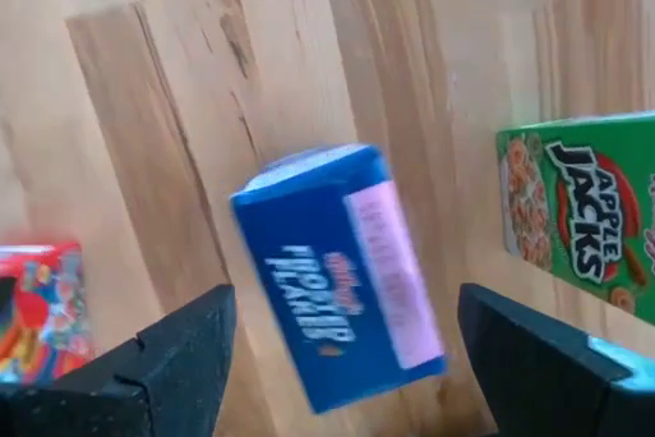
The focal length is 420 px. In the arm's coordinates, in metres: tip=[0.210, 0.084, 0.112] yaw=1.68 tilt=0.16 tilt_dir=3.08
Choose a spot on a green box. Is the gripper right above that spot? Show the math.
Green box: pixel (608, 176)
Going straight down, the gripper lands at: (351, 294)
Offset right in the picture ~ 0.100 m
Offset up in the picture ~ 0.029 m
Picture right, in the arm's axes = (cos(yaw), sin(yaw)) = (cos(1.68), sin(1.68)) = (-0.109, 0.994)
Picture up, in the arm's axes = (-sin(yaw), cos(yaw)) = (-0.994, -0.109)
Move = offset right * picture right + offset up * picture up = 0.100 * (-0.109, 0.994) + 0.029 * (-0.994, -0.109) = (-0.040, 0.096) m
Target = tip + move = (0.210, 0.084) + (-0.040, 0.096) = (0.170, 0.180) m
Length of the move = sqrt((-0.040)**2 + 0.096**2) = 0.104 m
Lined up (within 0.02 m)? 0.104 >= 0.02, so no
